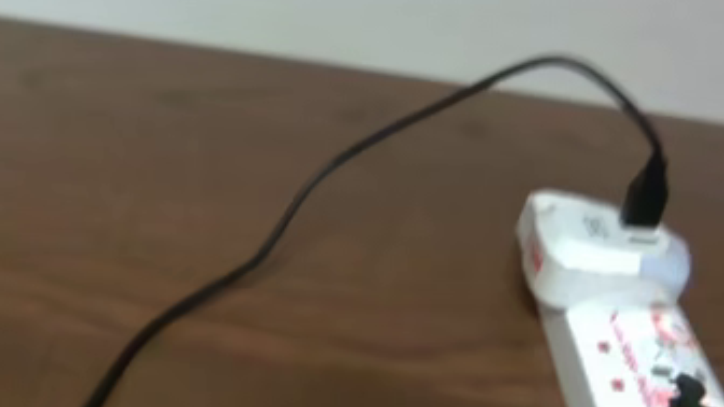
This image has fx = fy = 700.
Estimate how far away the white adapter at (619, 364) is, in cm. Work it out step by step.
True size ~ 6.4 cm
Opposite edges: (561, 382), (697, 341)
Size in the image = sqrt((697 - 561)**2 + (382 - 341)**2) = 142 px
Depth = focal length * true size / size in the image = 700 * 6.4 / 142 = 31.5 cm
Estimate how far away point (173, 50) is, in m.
0.585
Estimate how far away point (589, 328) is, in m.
0.316
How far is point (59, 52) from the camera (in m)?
0.560
